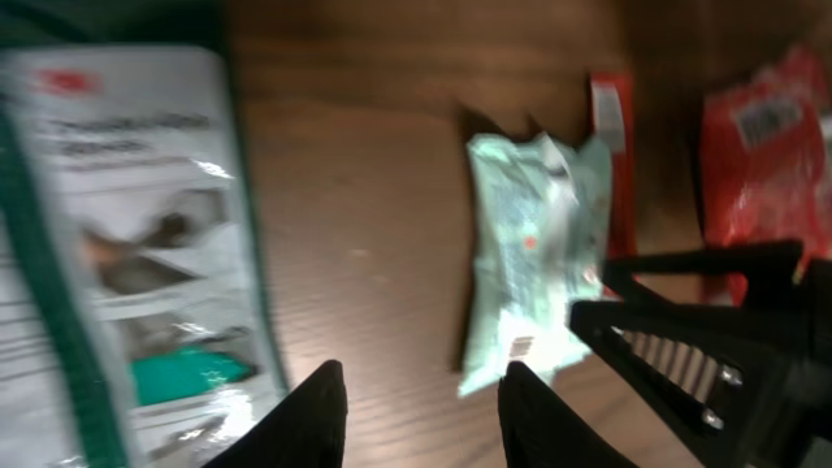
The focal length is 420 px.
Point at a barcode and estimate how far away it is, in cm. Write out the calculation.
Pixel: (767, 117)
Edge pixels: (758, 103), (776, 134)
Span in the image = √((776 - 758)² + (134 - 103)²) = 36 px
Physical span ≈ 2.0 cm
Depth = focal length × physical span / span in the image = 420 × 2.0 / 36 = 23.3 cm
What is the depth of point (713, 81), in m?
0.252
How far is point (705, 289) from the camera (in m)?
0.282
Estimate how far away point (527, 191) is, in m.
0.194
